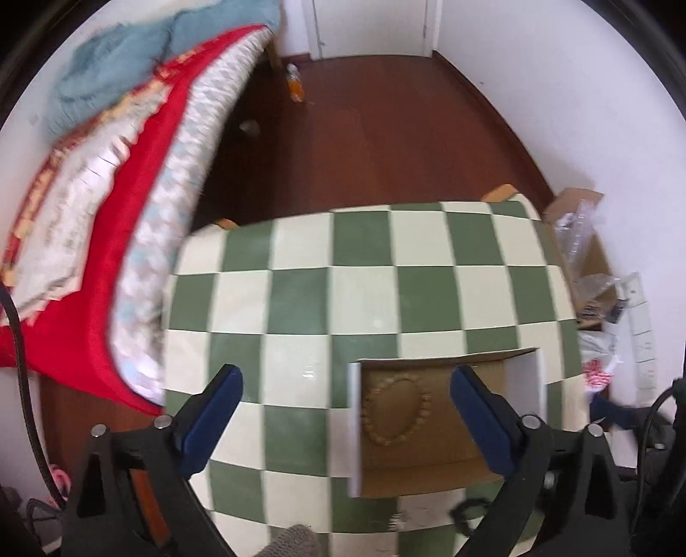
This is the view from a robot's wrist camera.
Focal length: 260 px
Q1. I want to know how far pixel (x=228, y=343) is from the camera.
A1. 28.1 cm

Q2. I need to know: is pixel (x=173, y=316) over 70 cm from the camera? Yes or no?
A2. no

Q3. Which has more distance from the camera: pixel (x=258, y=434) or pixel (x=470, y=176)?
A3. pixel (x=470, y=176)

Q4. Given 40 cm, is pixel (x=517, y=169) nearer the camera than that? Yes or no?
A4. no

Q5. how far is pixel (x=258, y=434) from pixel (x=239, y=188) in real life
A5. 94.2 cm

Q6. Calculate the distance from pixel (x=517, y=169) to pixel (x=470, y=176).
A6. 29.3 cm

Q7. Could you estimate how far pixel (x=239, y=188) is from the camera?
A7. 92.9 cm

Q8. Estimate how far from the lens pixel (x=537, y=256) is.
A8. 29.4 cm

